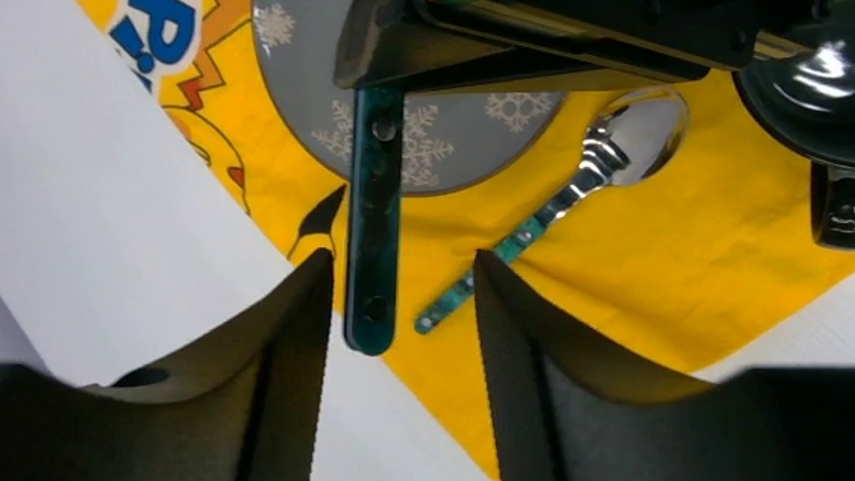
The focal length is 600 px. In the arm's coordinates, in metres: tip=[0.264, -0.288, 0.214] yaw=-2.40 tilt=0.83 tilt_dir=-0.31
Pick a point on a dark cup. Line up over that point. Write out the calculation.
Dark cup: pixel (826, 103)
Going straight down, the gripper lands at: (577, 169)
Error right in the picture: about 0.107 m
Error up in the picture: about 0.037 m
Picture right, in the arm's axes = (cos(yaw), sin(yaw)) = (cos(-2.40), sin(-2.40)) = (-0.737, -0.675)
Picture up, in the arm's axes = (-sin(yaw), cos(yaw)) = (0.675, -0.737)
Move = error right * picture right + error up * picture up = 0.107 * (-0.737, -0.675) + 0.037 * (0.675, -0.737) = (-0.054, -0.099) m
New position = tip + move = (0.264, -0.288) + (-0.054, -0.099) = (0.210, -0.387) m
Distance to move = sqrt((-0.054)^2 + (-0.099)^2) = 0.113 m
Already lined up (within 0.02 m)? 0.113 >= 0.02, so no
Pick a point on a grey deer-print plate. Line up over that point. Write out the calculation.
Grey deer-print plate: pixel (463, 138)
Going straight down, the gripper lands at: (577, 169)
Error right in the picture: about -0.064 m
Error up in the picture: about 0.014 m
Picture right, in the arm's axes = (cos(yaw), sin(yaw)) = (cos(-2.40), sin(-2.40)) = (-0.737, -0.675)
Picture up, in the arm's axes = (-sin(yaw), cos(yaw)) = (0.675, -0.737)
Move = error right * picture right + error up * picture up = -0.064 * (-0.737, -0.675) + 0.014 * (0.675, -0.737) = (0.057, 0.033) m
New position = tip + move = (0.264, -0.288) + (0.057, 0.033) = (0.321, -0.255) m
Distance to move = sqrt(0.057^2 + 0.033^2) = 0.066 m
Already lined up (within 0.02 m)? 0.066 >= 0.02, so no
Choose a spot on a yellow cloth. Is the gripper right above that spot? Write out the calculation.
Yellow cloth: pixel (684, 263)
Going straight down, the gripper lands at: (577, 169)
Error right in the picture: about 0.056 m
Error up in the picture: about -0.046 m
Picture right, in the arm's axes = (cos(yaw), sin(yaw)) = (cos(-2.40), sin(-2.40)) = (-0.737, -0.675)
Picture up, in the arm's axes = (-sin(yaw), cos(yaw)) = (0.675, -0.737)
Move = error right * picture right + error up * picture up = 0.056 * (-0.737, -0.675) + (-0.046) * (0.675, -0.737) = (-0.072, -0.004) m
New position = tip + move = (0.264, -0.288) + (-0.072, -0.004) = (0.192, -0.292) m
Distance to move = sqrt((-0.072)^2 + (-0.004)^2) = 0.072 m
Lined up (within 0.02 m)? 0.072 >= 0.02, so no
